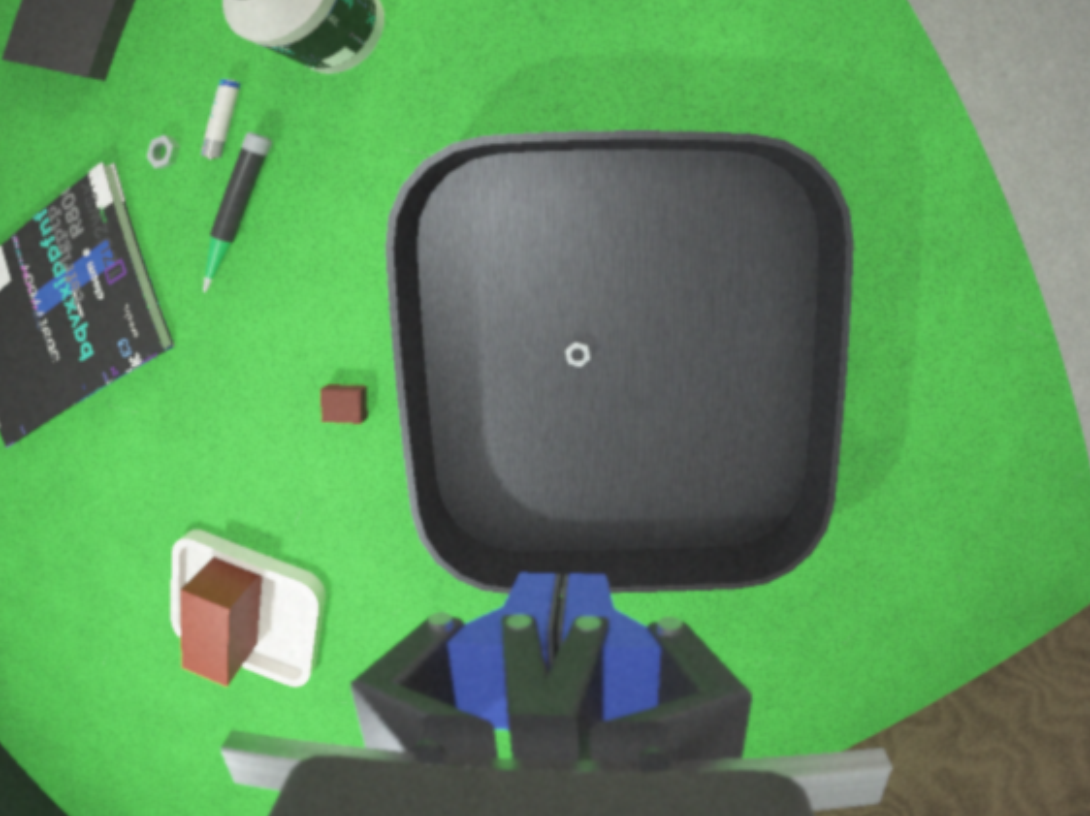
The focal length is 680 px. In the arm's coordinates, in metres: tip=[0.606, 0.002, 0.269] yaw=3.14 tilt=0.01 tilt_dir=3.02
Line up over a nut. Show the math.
Nut: pixel (573, 359)
Going straight down, the gripper lands at: (588, 367)
Gap right in the picture ≈ -0.009 m
Gap up in the picture ≈ 0.006 m
Picture right, in the arm's axes = (cos(yaw), sin(yaw)) = (cos(3.14), sin(3.14)) = (-1.000, 0.002)
Picture up, in the arm's axes = (-sin(yaw), cos(yaw)) = (-0.002, -1.000)
Move = gap right * picture right + gap up * picture up = -0.009 * (-1.000, 0.002) + 0.006 * (-0.002, -1.000) = (0.009, -0.006) m
New position = tip + move = (0.606, 0.002) + (0.009, -0.006) = (0.615, -0.004) m
Distance to move = sqrt(0.009^2 + (-0.006)^2) = 0.011 m
Already lined up (within 0.02 m)? 0.011 < 0.02, so yes
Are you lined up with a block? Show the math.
Block: pixel (344, 404)
Going straight down, the gripper lands at: (588, 367)
Gap right in the picture ≈ -0.150 m
Gap up in the picture ≈ -0.017 m
Picture right, in the arm's axes = (cos(yaw), sin(yaw)) = (cos(3.14), sin(3.14)) = (-1.000, 0.002)
Picture up, in the arm's axes = (-sin(yaw), cos(yaw)) = (-0.002, -1.000)
Move = gap right * picture right + gap up * picture up = -0.150 * (-1.000, 0.002) + (-0.017) * (-0.002, -1.000) = (0.150, 0.017) m
New position = tip + move = (0.606, 0.002) + (0.150, 0.017) = (0.756, 0.019) m
Distance to move = sqrt(0.150^2 + 0.017^2) = 0.151 m
Lined up (within 0.02 m)? 0.151 >= 0.02, so no
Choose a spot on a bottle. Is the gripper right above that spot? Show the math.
Bottle: pixel (299, 4)
Going straight down, the gripper lands at: (588, 367)
Gap right in the picture ≈ -0.135 m
Gap up in the picture ≈ 0.202 m
Picture right, in the arm's axes = (cos(yaw), sin(yaw)) = (cos(3.14), sin(3.14)) = (-1.000, 0.002)
Picture up, in the arm's axes = (-sin(yaw), cos(yaw)) = (-0.002, -1.000)
Move = gap right * picture right + gap up * picture up = -0.135 * (-1.000, 0.002) + 0.202 * (-0.002, -1.000) = (0.135, -0.202) m
New position = tip + move = (0.606, 0.002) + (0.135, -0.202) = (0.741, -0.200) m
Distance to move = sqrt(0.135^2 + (-0.202)^2) = 0.243 m
Lined up (within 0.02 m)? 0.243 >= 0.02, so no
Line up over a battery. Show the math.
Battery: pixel (220, 119)
Going straight down, the gripper lands at: (588, 367)
Gap right in the picture ≈ -0.229 m
Gap up in the picture ≈ 0.168 m
Picture right, in the arm's axes = (cos(yaw), sin(yaw)) = (cos(3.14), sin(3.14)) = (-1.000, 0.002)
Picture up, in the arm's axes = (-sin(yaw), cos(yaw)) = (-0.002, -1.000)
Move = gap right * picture right + gap up * picture up = -0.229 * (-1.000, 0.002) + 0.168 * (-0.002, -1.000) = (0.229, -0.168) m
New position = tip + move = (0.606, 0.002) + (0.229, -0.168) = (0.835, -0.166) m
Distance to move = sqrt(0.229^2 + (-0.168)^2) = 0.284 m
Already lined up (within 0.02 m)? 0.284 >= 0.02, so no
